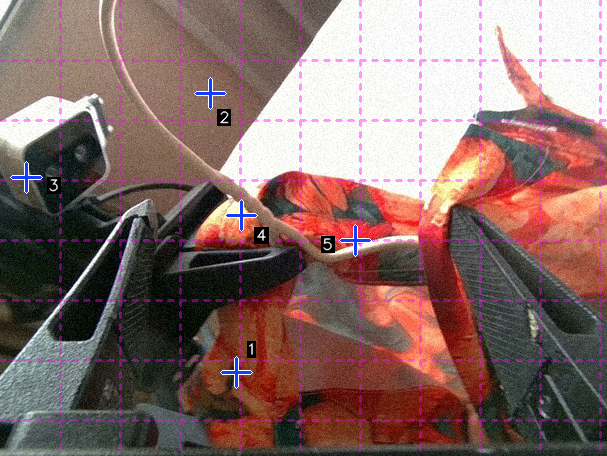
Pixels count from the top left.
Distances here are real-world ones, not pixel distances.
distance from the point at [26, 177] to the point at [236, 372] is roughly thirteen centimetres
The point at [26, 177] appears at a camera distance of seventeen centimetres.
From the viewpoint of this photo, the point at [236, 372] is eighteen centimetres away.
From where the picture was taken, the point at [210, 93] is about one hundred fifty-nine centimetres away.
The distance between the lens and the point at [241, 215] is seventeen centimetres.
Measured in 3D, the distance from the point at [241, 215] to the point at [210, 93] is one hundred fifty-five centimetres.
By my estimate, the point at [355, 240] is sixteen centimetres from the camera.
